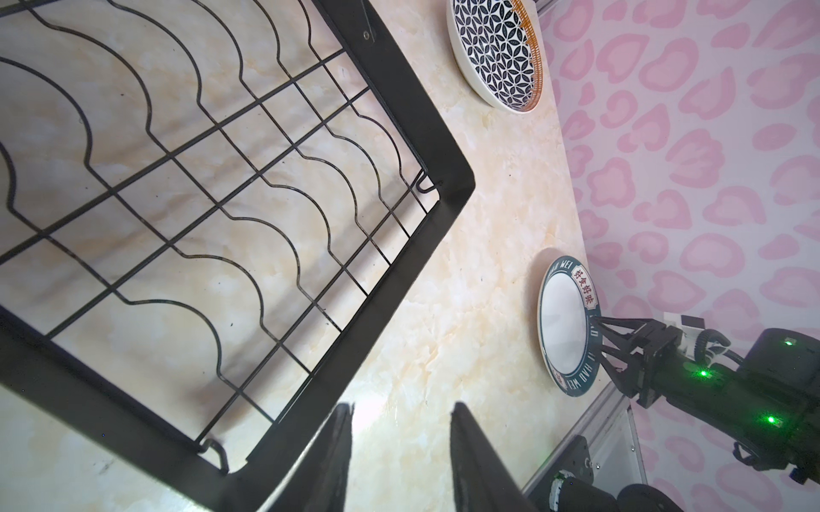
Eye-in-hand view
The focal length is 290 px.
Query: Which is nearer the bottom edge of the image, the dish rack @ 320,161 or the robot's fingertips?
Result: the robot's fingertips
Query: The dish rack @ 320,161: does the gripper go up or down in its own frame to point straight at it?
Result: up
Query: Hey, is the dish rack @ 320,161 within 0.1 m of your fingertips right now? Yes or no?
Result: no
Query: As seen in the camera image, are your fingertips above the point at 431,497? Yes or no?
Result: yes
